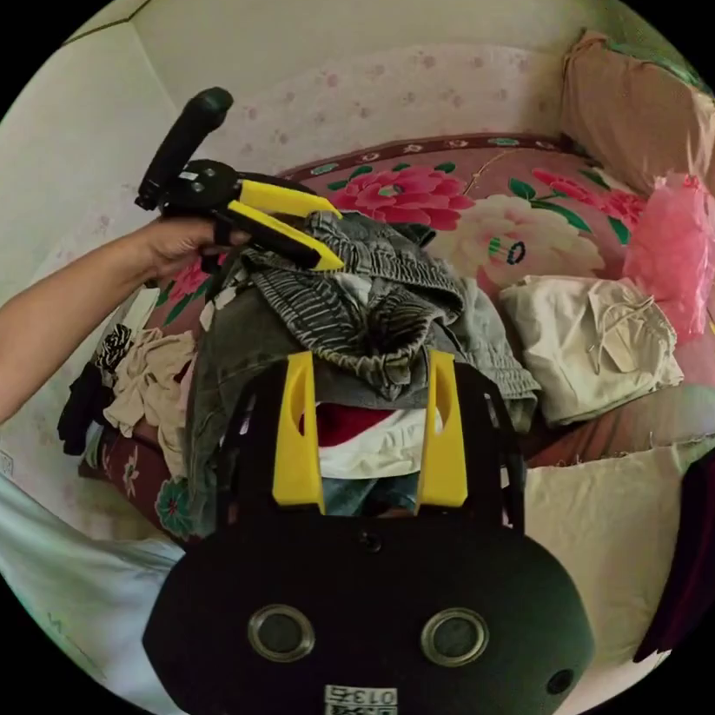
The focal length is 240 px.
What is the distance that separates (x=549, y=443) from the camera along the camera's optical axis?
8.96 inches

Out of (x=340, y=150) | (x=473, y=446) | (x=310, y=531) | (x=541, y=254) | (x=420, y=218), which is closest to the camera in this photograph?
(x=310, y=531)

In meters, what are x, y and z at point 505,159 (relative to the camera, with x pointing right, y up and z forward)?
(0.617, 0.839, 0.704)

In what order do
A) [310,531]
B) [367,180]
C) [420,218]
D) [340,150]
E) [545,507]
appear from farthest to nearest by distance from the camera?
[340,150]
[367,180]
[420,218]
[545,507]
[310,531]

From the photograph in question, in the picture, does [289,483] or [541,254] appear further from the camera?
[541,254]

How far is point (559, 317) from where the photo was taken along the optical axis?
12.30 inches

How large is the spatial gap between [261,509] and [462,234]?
2.285ft

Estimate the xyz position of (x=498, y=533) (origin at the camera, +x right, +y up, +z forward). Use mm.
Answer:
(33, -42, 43)

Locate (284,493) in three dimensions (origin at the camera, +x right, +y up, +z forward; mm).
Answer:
(-21, -38, 61)

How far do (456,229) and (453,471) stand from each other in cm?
68.3

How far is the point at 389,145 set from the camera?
42.51 inches

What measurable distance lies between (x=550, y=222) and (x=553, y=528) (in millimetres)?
711

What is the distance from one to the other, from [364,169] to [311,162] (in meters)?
0.588

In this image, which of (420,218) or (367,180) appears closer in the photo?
(420,218)

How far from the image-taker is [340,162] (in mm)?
1140

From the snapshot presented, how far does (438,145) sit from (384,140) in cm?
37.0

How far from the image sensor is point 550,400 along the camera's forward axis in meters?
0.259

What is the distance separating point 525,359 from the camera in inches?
12.32

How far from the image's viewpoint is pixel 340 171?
3.496 ft

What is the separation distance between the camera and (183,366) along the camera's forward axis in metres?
0.595

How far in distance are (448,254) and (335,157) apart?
1.259 metres

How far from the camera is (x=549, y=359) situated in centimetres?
29.1

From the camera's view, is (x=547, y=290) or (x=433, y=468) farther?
(x=547, y=290)
